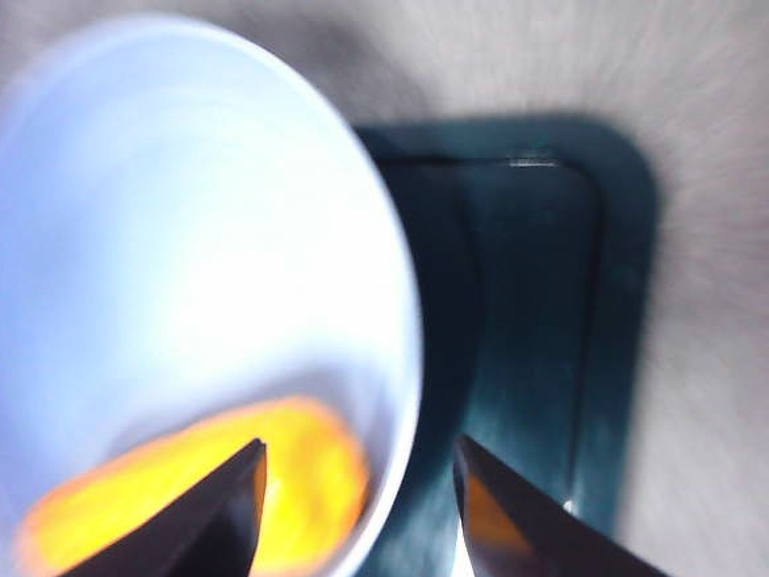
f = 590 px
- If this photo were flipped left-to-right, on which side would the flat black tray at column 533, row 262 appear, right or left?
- left
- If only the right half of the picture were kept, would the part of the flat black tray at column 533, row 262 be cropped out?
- no
